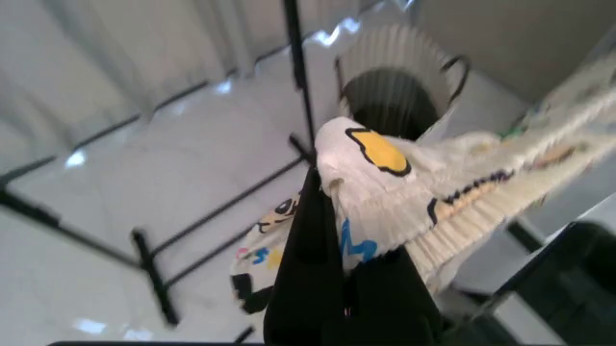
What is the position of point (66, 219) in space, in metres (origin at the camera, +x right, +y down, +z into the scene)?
(-0.973, 0.182, 1.250)

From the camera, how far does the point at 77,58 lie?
119.0cm

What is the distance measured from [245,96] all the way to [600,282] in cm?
140.9

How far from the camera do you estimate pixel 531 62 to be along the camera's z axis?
1.257 meters

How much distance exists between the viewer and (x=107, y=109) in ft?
4.586

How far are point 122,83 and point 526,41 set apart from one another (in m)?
1.679

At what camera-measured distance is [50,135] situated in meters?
1.303

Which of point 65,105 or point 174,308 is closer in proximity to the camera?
point 174,308

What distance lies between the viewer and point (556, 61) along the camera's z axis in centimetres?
118.5

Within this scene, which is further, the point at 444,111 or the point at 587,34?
the point at 587,34

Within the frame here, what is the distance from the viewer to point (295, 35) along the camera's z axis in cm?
74.0

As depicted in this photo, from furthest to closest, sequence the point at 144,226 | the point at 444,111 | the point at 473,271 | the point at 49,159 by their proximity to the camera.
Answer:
the point at 49,159 > the point at 144,226 > the point at 473,271 > the point at 444,111

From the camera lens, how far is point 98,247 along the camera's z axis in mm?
853

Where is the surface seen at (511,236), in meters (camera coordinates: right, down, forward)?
(0.687, 0.208, 1.039)

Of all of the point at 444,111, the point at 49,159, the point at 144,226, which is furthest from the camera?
the point at 49,159

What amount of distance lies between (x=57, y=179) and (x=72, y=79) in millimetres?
457

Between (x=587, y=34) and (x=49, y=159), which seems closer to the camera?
(x=587, y=34)

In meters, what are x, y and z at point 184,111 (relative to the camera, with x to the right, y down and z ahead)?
(-0.597, -0.314, 1.523)

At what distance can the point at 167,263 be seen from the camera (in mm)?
1115

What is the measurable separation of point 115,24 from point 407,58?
1098 millimetres

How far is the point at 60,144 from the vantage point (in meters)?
1.345

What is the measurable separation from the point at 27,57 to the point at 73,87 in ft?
0.579

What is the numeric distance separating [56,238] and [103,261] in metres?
0.250
